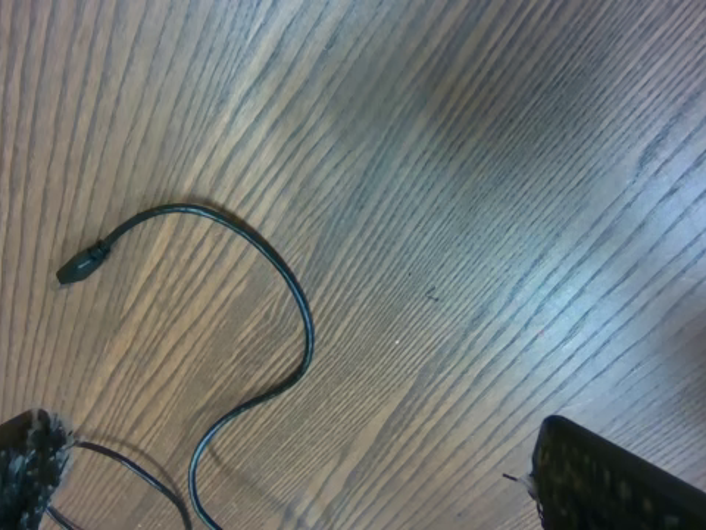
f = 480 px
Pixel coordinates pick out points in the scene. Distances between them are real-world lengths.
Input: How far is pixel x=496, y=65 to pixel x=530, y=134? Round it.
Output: 0.03 m
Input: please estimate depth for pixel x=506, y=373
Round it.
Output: 0.27 m
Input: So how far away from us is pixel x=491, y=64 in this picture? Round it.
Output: 0.20 m
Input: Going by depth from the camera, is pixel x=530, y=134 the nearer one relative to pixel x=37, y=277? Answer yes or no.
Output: yes
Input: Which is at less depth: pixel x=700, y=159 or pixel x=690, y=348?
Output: pixel x=700, y=159
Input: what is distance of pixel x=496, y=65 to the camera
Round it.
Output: 0.20 m
